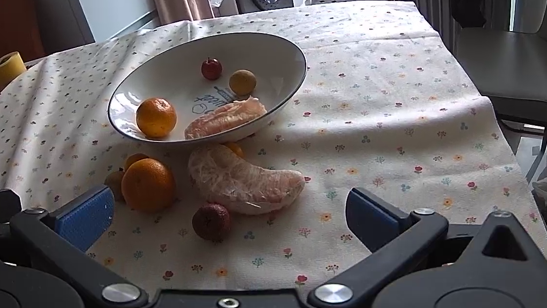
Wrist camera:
When passing the red fruit at (211, 223) over to the yellow tape roll at (8, 67), does the object travel rightward in the photo?
Answer:
no
If someone pokes the left side of the red fruit at (211, 223) from the camera's perspective, does it slide closer or farther with respect to the yellow tape roll at (8, 67)?
Answer:
farther
If you read the image row by row starting at the top edge, which of the red fruit at (211, 223) or the yellow tape roll at (8, 67) comes up first?
Answer:
the yellow tape roll
